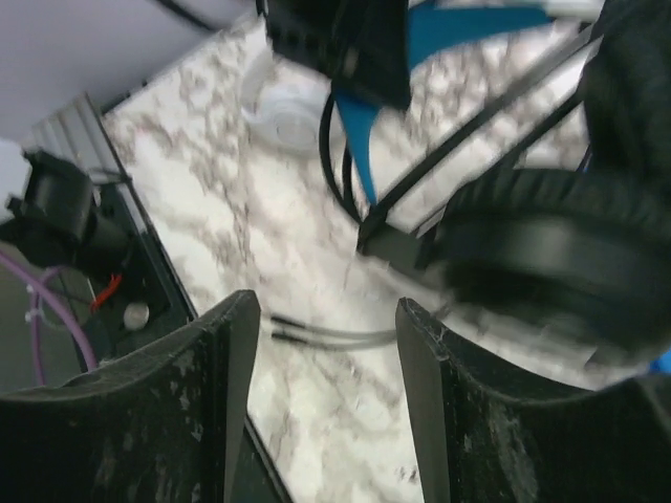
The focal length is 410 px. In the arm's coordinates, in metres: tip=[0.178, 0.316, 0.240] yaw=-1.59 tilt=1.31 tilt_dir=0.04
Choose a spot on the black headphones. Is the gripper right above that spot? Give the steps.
Black headphones: pixel (562, 250)
Where the gripper would land: (394, 387)
Gap right in the picture ≈ 0.083 m
Gap up in the picture ≈ 0.012 m
Picture right, in the arm's axes = (cos(yaw), sin(yaw)) = (cos(-1.59), sin(-1.59)) = (-0.019, -1.000)
Picture up, in the arm's axes = (-sin(yaw), cos(yaw)) = (1.000, -0.019)
Move = gap right × picture right + gap up × picture up = 0.083 × (-0.019, -1.000) + 0.012 × (1.000, -0.019) = (0.010, -0.083) m
Goal = tip + move = (0.178, 0.316) + (0.010, -0.083) = (0.188, 0.233) m
Length of the move = √(0.010² + (-0.083)²) = 0.084 m
Lined up (within 0.02 m)? 0.084 ≥ 0.02, so no
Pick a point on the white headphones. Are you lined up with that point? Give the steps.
White headphones: pixel (285, 117)
Where the gripper would land: (394, 387)
Gap right in the picture ≈ -0.083 m
Gap up in the picture ≈ 0.253 m
Picture right, in the arm's axes = (cos(yaw), sin(yaw)) = (cos(-1.59), sin(-1.59)) = (-0.019, -1.000)
Picture up, in the arm's axes = (-sin(yaw), cos(yaw)) = (1.000, -0.019)
Move = gap right × picture right + gap up × picture up = -0.083 × (-0.019, -1.000) + 0.253 × (1.000, -0.019) = (0.255, 0.078) m
Goal = tip + move = (0.178, 0.316) + (0.255, 0.078) = (0.433, 0.394) m
Length of the move = √(0.255² + 0.078²) = 0.267 m
Lined up (within 0.02 m)? 0.267 ≥ 0.02, so no
